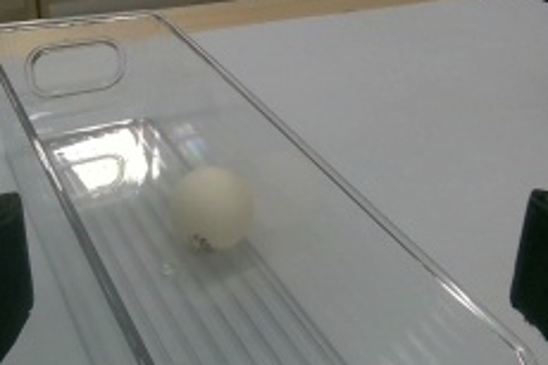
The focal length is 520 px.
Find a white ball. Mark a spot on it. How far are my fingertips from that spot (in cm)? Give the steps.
Where the fingertips would meet: pixel (263, 213), depth ~ 11.4 cm
White ball: pixel (210, 199), depth ~ 23.5 cm
Ahead = object depth - fingertip depth = 23.5 - 11.4 = 12.1 cm
Right of the fingertips ~ -1.3 cm
Down from the fingertips ~ 0.2 cm
Distance = sqrt(ahead**2 + right**2 + down**2) = sqrt(12.1**2 + (-1.3)**2 + 0.2**2) = 12.2 cm
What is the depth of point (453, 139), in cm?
36.9
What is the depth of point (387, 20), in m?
0.522
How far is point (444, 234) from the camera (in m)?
0.291
